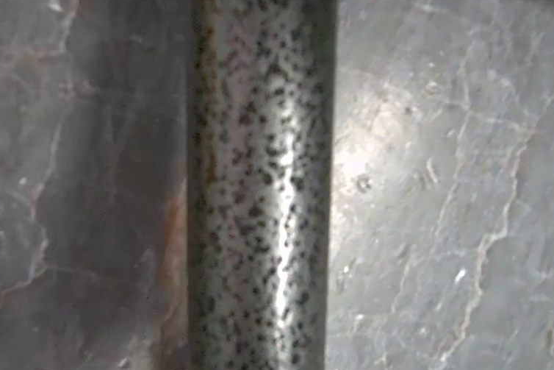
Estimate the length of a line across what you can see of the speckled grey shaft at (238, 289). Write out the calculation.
Actual size ~ 2.1 cm
Opposite edges: (187, 288), (327, 291)
Size in pixels = sqrt((327 - 187)**2 + (291 - 288)**2) = 140 px
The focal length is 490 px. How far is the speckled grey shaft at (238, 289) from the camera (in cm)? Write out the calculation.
Distance = focal length * actual size / size in pixels = 490 * 2.1 / 140 = 7.3 cm
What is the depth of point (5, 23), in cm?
10.0
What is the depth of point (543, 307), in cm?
14.5
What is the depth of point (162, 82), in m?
0.11
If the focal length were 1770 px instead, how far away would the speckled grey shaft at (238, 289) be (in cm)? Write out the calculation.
Distance = focal length * actual size / size in pixels = 1770 * 2.1 / 140 = 26.6 cm
